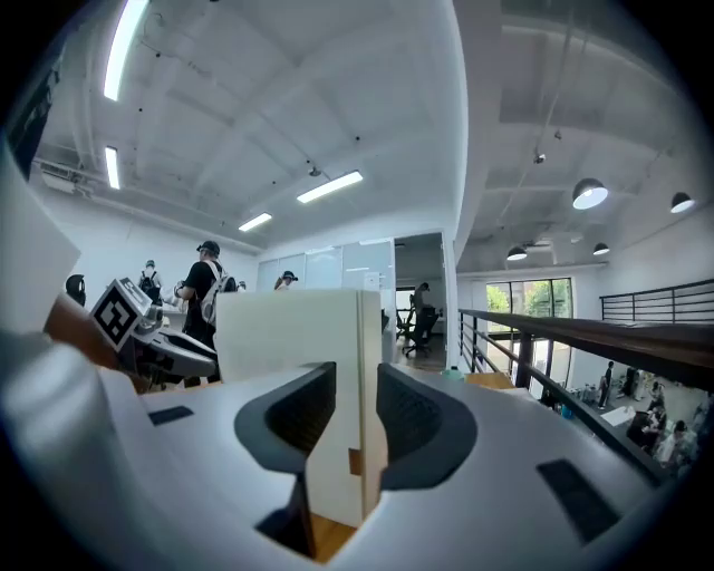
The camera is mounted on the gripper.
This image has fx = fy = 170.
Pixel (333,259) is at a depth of 3.65m.
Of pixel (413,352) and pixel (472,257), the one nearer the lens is pixel (413,352).
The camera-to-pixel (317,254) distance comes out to 3.88m.
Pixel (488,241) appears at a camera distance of 4.55m.
